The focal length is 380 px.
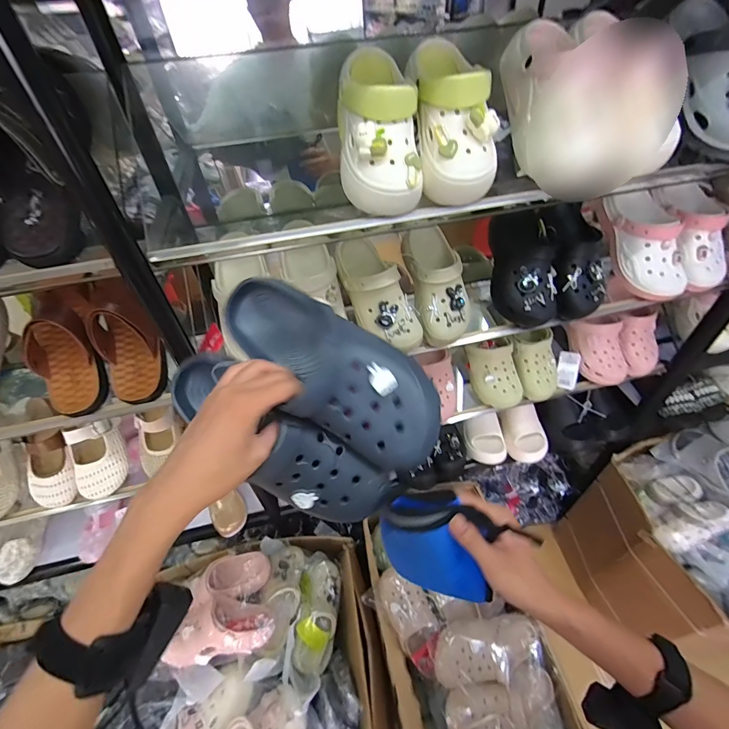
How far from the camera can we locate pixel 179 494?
30.2 cm

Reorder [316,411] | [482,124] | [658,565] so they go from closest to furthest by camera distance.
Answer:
[316,411]
[482,124]
[658,565]

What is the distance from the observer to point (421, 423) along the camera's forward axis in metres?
0.356

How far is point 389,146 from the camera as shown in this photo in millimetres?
470

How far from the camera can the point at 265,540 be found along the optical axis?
40.05 inches

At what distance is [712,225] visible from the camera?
27.87 inches

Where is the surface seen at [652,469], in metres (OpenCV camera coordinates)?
(0.895, 0.324, 1.164)

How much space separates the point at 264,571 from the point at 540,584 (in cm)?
76.9

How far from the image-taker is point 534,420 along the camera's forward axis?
109.4 centimetres

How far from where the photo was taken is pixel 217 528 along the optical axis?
97.0cm

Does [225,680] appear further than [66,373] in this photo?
Yes

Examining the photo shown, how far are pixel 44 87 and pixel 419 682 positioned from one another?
1.244 metres

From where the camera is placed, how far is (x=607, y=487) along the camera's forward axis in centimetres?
119.0

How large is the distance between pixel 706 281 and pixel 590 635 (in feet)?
2.404

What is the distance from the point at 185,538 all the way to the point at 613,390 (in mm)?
1320

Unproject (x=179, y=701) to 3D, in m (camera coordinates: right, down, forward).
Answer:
(-0.376, 0.684, 0.762)

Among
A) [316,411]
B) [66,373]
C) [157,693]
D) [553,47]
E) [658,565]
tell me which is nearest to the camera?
[316,411]

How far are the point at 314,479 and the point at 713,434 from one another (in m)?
1.335

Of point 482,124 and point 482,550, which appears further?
point 482,124

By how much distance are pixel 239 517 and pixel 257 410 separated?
794 mm

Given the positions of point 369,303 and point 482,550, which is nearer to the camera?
point 482,550

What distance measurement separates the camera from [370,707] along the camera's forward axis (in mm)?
830

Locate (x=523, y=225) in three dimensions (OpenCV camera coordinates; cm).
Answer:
(29.2, -25.4, 68.8)
